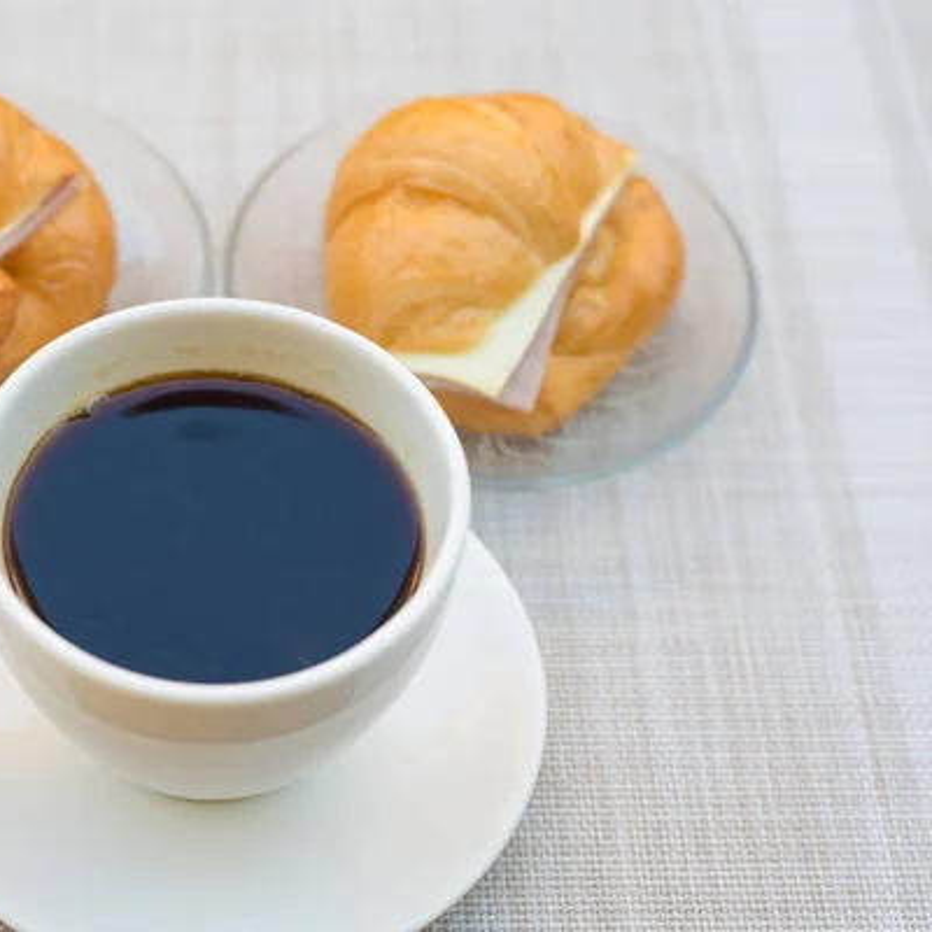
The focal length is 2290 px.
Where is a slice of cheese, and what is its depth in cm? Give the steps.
Pixel: (516, 320)
Endpoints: (460, 385), (630, 161)
Apparent size = sqrt((630 - 460)**2 + (385 - 161)**2) = 281 px
Real size ~ 7.2 cm
Distance from the camera = focal length * real size / apparent size = 2290 * 7.2 / 281 = 58.7 cm
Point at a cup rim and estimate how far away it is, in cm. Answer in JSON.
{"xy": [213, 690], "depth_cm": 44.3}
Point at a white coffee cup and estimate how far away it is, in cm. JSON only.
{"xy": [150, 704], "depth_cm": 44.6}
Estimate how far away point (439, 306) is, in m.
0.583
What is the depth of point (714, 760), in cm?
54.2
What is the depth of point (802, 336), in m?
0.623
